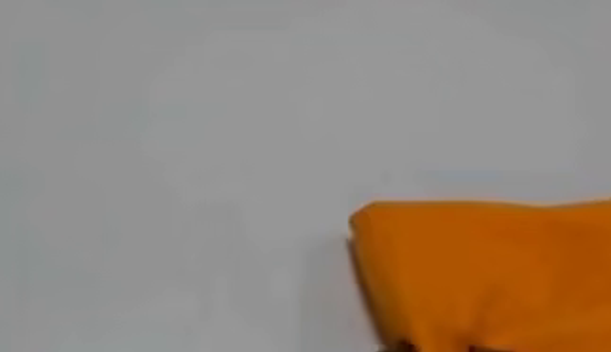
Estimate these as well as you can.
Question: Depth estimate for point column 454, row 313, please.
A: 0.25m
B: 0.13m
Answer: A

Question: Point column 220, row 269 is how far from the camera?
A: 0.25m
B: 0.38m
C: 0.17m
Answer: A

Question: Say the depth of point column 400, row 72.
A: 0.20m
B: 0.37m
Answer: B

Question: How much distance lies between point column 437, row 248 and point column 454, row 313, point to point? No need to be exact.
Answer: 0.03m

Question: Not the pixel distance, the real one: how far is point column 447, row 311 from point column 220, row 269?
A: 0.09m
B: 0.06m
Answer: A

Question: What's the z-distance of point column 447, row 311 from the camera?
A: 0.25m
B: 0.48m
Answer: A

